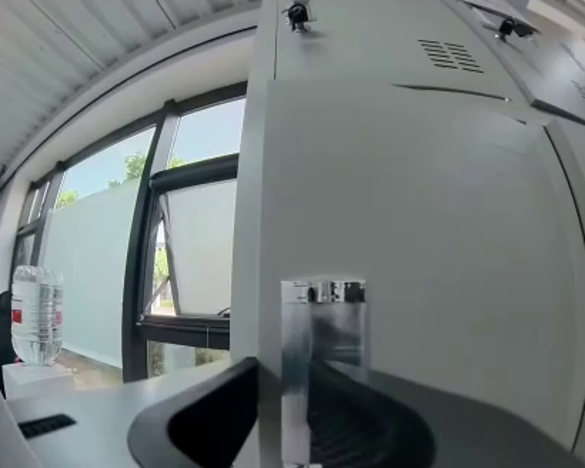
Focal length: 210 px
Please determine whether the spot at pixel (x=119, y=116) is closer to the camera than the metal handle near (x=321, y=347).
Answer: No
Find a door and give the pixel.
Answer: (x=434, y=261)
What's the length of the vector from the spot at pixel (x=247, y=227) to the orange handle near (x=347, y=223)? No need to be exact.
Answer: Not in view
